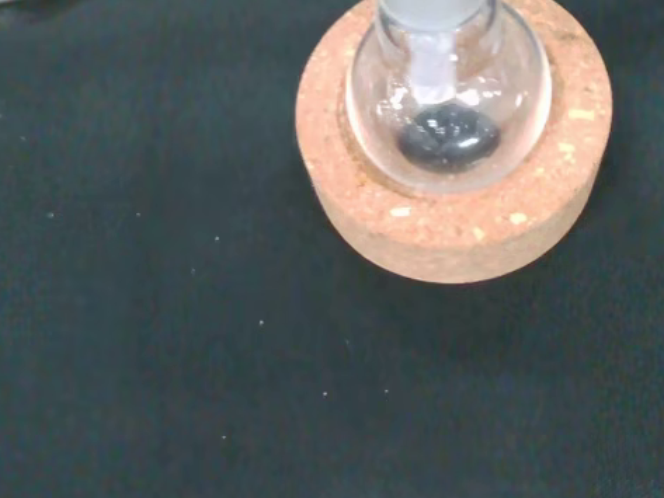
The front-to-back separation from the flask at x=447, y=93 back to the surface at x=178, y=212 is 4.8 cm.
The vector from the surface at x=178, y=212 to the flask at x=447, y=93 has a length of 8.9 cm.
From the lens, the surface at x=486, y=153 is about 20.9 cm away.
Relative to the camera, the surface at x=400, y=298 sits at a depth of 22.7 cm.
